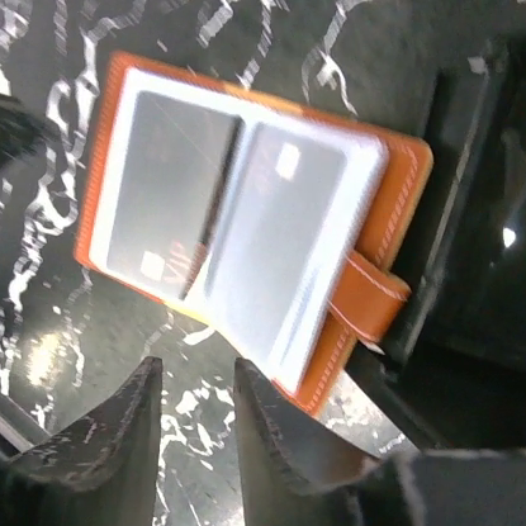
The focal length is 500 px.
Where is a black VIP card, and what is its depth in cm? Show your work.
Pixel: (173, 176)
Edges: (141, 286), (190, 103)
Size in the image = √((190 − 141)² + (286 − 103)²) = 189 px
Physical size ≈ 8.6 cm
Depth = focal length × physical size / size in the image = 500 × 8.6 / 189 = 22.8 cm
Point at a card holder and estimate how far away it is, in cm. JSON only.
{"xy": [368, 297], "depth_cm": 16.2}
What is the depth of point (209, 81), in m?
0.211
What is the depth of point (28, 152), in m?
0.190
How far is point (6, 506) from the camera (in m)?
0.044
